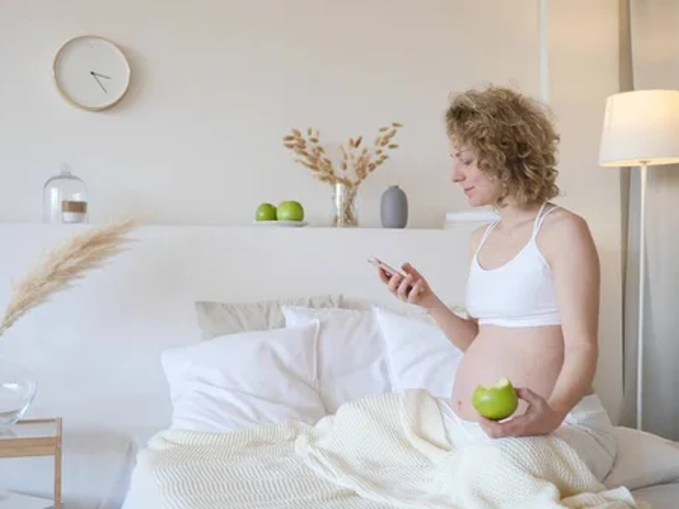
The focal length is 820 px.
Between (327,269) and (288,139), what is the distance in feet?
1.61

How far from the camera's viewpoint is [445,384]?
239 centimetres

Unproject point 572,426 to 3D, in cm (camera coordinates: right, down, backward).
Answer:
(48, 35, -168)

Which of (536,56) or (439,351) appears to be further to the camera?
(536,56)

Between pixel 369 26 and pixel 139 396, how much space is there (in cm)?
160

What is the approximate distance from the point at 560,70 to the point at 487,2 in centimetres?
40

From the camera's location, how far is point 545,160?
180 cm

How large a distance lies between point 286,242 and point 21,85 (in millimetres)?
1039

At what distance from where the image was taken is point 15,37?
110 inches

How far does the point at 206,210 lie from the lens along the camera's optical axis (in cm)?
296

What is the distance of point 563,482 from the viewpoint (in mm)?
1390

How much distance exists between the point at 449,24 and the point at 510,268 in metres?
1.77

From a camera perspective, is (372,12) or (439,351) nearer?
(439,351)

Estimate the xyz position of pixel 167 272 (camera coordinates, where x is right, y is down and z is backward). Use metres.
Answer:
(-0.56, 0.06, -2.68)

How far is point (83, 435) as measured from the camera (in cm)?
259

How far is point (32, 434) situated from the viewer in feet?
7.54

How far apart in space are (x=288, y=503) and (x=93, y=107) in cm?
178

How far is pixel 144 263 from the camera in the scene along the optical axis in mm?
2662

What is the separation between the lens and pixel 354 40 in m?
3.13

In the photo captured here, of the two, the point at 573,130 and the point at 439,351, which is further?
the point at 573,130

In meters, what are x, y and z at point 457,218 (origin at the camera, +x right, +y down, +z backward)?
(0.43, -0.13, -2.98)
